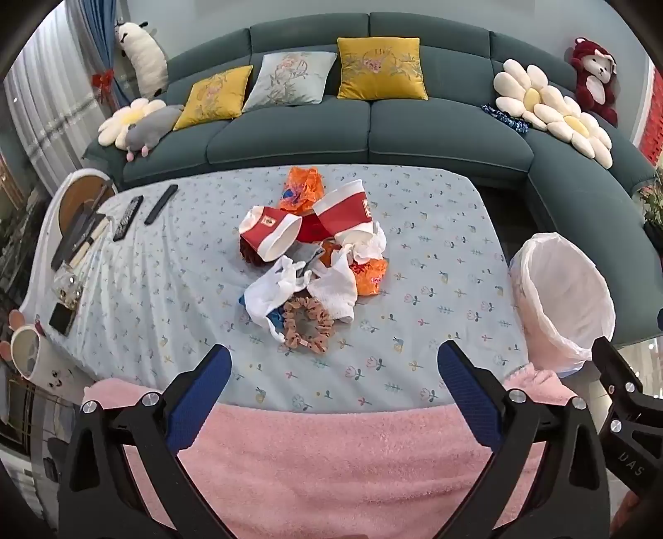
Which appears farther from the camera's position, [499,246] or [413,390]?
[499,246]

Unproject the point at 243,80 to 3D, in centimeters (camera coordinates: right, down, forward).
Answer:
(-48.9, -104.1, 106.2)

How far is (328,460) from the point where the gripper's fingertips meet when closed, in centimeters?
19.8

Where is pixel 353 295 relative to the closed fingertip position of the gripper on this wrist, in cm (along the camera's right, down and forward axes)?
(2.8, 0.0, 20.5)

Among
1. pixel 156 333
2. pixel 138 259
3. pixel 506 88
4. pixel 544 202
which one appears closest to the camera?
pixel 156 333

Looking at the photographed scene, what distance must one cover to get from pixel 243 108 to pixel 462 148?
3.435 ft

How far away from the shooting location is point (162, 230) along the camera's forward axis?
19.67 inches

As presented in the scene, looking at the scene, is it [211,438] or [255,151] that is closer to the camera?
[211,438]

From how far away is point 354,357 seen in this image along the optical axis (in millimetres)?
307

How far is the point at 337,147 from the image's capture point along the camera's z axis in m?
0.864

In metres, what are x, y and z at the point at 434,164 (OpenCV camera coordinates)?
(0.377, -0.388, 0.835)

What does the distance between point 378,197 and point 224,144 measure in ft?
2.630

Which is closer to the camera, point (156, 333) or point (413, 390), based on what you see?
point (413, 390)

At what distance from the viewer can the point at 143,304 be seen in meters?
0.380

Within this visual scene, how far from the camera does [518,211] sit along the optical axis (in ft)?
3.371

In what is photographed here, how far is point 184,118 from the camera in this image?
1042 millimetres

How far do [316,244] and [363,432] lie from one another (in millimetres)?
259

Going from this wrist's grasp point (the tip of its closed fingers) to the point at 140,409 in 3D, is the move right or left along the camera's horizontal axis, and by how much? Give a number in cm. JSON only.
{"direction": "left", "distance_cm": 6.2}

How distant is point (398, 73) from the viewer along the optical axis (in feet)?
2.913

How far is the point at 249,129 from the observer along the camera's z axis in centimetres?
92.7

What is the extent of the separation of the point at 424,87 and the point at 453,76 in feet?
0.624

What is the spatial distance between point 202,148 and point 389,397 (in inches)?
46.03

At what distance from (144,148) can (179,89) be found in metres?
0.624

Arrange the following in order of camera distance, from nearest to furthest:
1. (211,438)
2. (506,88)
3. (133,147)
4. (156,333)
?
(211,438) → (156,333) → (506,88) → (133,147)

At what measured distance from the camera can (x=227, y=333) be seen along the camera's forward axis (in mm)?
340

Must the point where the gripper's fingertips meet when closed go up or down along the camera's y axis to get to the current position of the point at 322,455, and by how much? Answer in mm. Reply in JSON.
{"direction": "down", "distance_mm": 171}

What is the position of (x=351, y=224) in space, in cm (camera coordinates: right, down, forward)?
(2.7, -6.4, 35.9)
